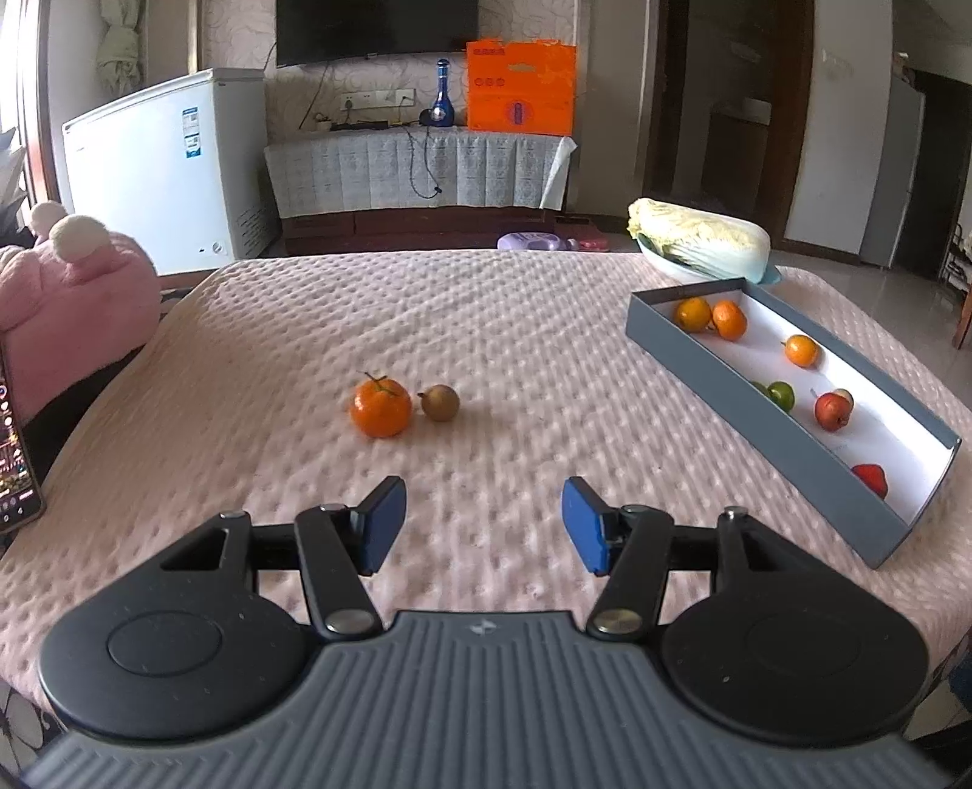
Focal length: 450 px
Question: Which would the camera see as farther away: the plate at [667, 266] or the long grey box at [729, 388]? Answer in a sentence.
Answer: As for the plate at [667, 266] and the long grey box at [729, 388], the farther away is the plate.

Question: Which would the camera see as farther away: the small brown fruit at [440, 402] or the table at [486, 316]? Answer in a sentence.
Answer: As for the small brown fruit at [440, 402] and the table at [486, 316], the farther away is the table.

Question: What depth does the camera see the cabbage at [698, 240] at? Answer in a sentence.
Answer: The range from the camera to the cabbage at [698, 240] is 50.0 cm.

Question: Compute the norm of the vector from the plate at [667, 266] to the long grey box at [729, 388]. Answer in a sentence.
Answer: The distance from the plate at [667, 266] to the long grey box at [729, 388] is 23.7 cm.

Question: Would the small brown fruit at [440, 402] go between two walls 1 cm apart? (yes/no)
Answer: No.

